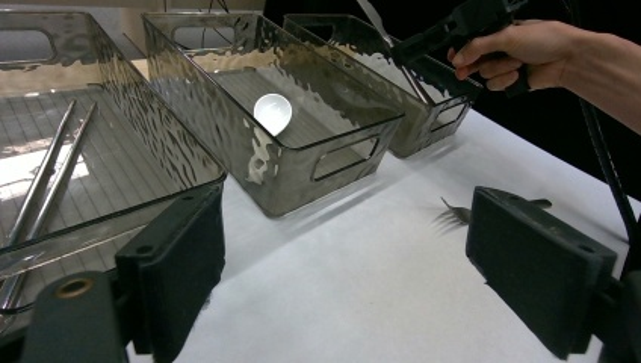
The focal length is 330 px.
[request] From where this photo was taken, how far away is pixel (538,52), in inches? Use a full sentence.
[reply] The distance between the lens and pixel (538,52) is 12.5 inches.
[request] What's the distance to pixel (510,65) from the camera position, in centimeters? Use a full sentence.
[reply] Pixel (510,65) appears at a camera distance of 33.7 centimeters.
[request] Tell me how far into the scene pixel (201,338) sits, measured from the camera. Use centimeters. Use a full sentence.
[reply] Measured from the camera, pixel (201,338) is 19.8 centimeters away.
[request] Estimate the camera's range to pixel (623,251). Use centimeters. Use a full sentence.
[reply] The z-distance from the camera to pixel (623,251) is 37.3 centimeters.
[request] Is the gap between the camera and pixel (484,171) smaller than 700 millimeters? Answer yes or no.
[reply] Yes.
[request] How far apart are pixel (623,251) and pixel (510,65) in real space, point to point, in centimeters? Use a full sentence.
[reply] Pixel (623,251) and pixel (510,65) sit about 25.3 centimeters from each other.
